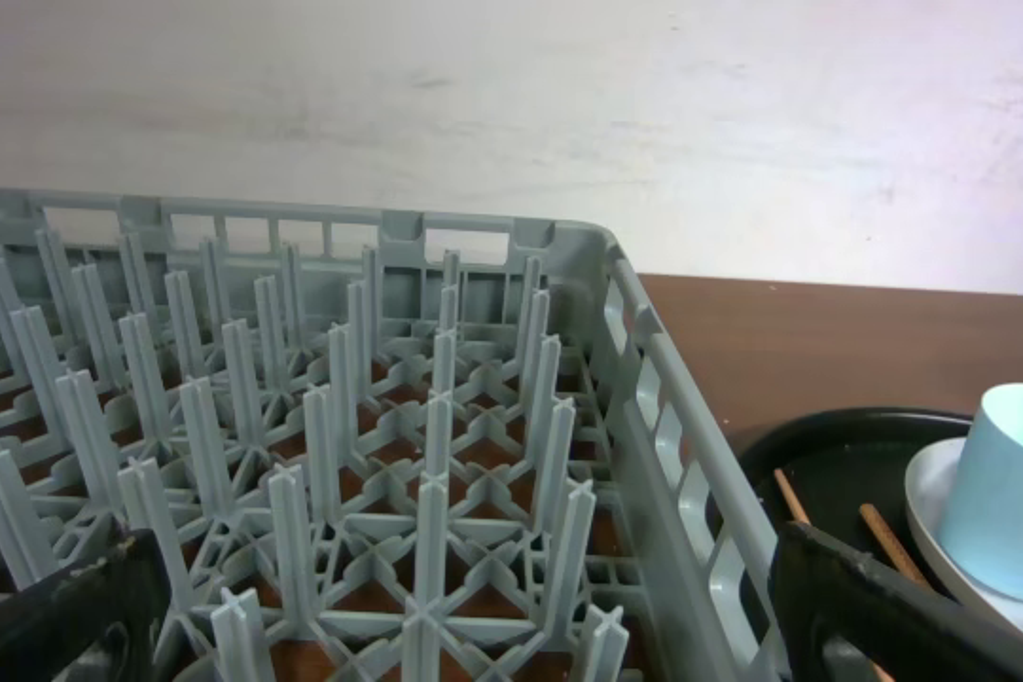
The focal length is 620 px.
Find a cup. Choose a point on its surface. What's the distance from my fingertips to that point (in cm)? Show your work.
Where the fingertips would meet: pixel (466, 559), depth ~ 9.5 cm
Cup: pixel (1008, 527), depth ~ 28.4 cm
Forward = object depth - fingertip depth = 28.4 - 9.5 = 18.9 cm
Right of the fingertips ~ 25.1 cm
Down from the fingertips ~ 5.3 cm
Distance = sqrt(forward**2 + right**2 + down**2) = sqrt(18.9**2 + 25.1**2 + 5.3**2) = 31.9 cm
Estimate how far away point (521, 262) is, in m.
0.46
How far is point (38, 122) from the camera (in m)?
0.55
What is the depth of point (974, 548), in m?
0.30
